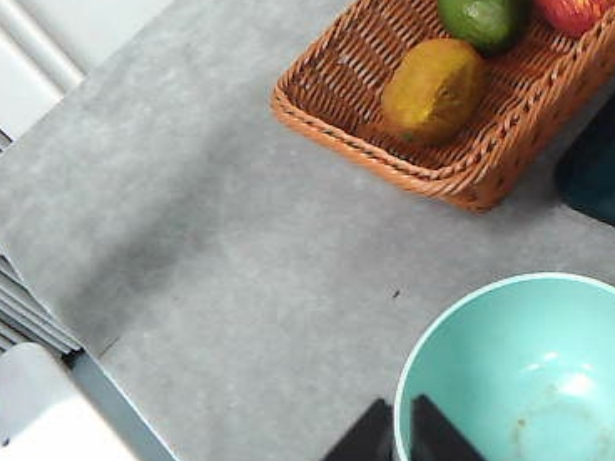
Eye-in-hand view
1. Find the distance between the spot at x=597, y=396 and the camera.
[A] 9.0 in
[B] 13.3 in
[B]
2. Say the depth of the yellowish-brown fruit near x=433, y=89.
[A] 49.4 in
[B] 10.5 in
[C] 17.6 in
[D] 29.5 in
[C]
3. Work out how far the green fruit near x=483, y=5 is from the camera's viewpoint.
[A] 3.9 in
[B] 8.5 in
[C] 1.8 in
[D] 18.5 in
[D]
4. Measure the green fruit near x=483, y=5 to the yellowish-brown fruit near x=433, y=89, straight line.
[A] 2.8 in
[B] 1.6 in
[C] 0.9 in
[A]
5. Using depth, how far is the spot at x=405, y=201 from the spot at x=589, y=91?
[A] 10.2 in
[B] 5.1 in
[C] 20.4 in
[D] 40.6 in
[B]
6. Which is closer to the camera if you compare the spot at x=172, y=221 and the spot at x=284, y=106?
[A] the spot at x=172, y=221
[B] the spot at x=284, y=106
[B]
7. Does the spot at x=405, y=201 appear closer to the camera than the spot at x=7, y=196 in this picture?
[A] No
[B] Yes
[B]
